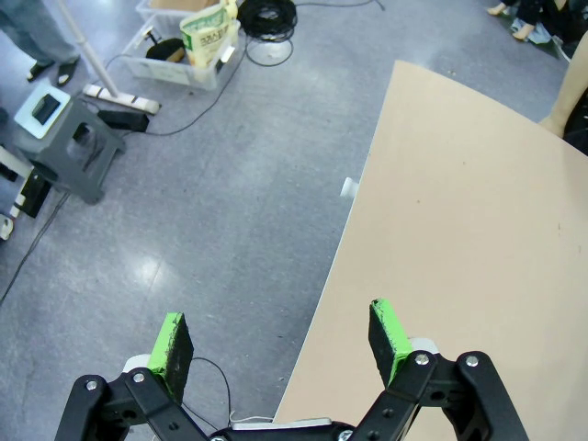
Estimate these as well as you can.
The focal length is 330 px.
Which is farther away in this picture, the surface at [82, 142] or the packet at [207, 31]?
surface at [82, 142]

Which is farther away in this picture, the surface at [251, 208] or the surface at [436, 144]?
surface at [251, 208]

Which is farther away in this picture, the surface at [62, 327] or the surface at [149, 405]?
surface at [62, 327]

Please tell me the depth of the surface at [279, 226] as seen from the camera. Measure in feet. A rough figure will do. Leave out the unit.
4

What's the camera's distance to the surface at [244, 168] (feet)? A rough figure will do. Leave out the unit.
5

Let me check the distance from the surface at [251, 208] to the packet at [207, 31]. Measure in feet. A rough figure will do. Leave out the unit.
3

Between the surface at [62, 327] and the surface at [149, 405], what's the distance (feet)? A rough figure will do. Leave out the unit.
5

